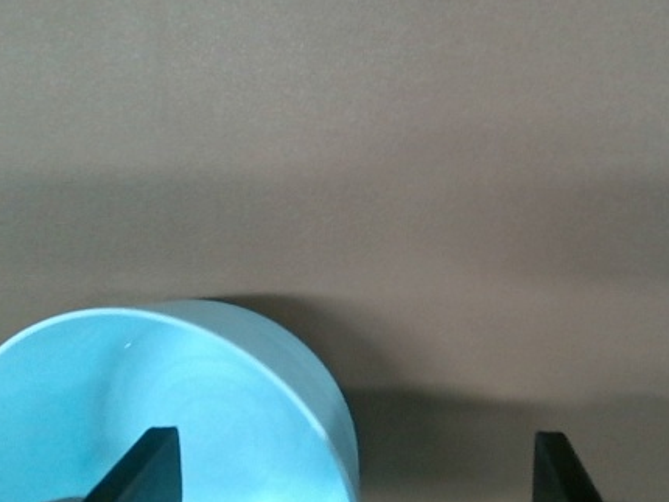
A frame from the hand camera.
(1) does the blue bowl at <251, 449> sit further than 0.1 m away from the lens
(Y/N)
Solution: Y
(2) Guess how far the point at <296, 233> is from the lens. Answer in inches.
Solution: Somewhere near 7.5 in.
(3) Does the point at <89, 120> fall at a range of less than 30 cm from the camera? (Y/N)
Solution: Y
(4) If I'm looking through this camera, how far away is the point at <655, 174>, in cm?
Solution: Approximately 15.8 cm.
